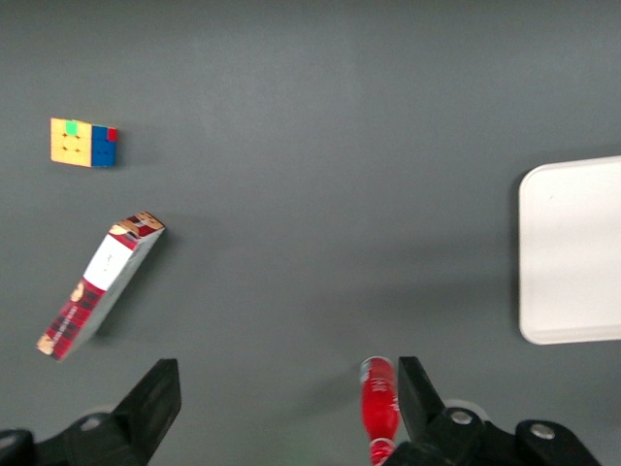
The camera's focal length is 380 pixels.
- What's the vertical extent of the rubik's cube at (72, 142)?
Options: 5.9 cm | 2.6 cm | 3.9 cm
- 5.9 cm
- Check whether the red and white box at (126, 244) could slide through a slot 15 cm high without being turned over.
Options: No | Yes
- Yes
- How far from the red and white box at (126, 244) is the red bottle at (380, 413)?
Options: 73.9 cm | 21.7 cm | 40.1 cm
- 40.1 cm
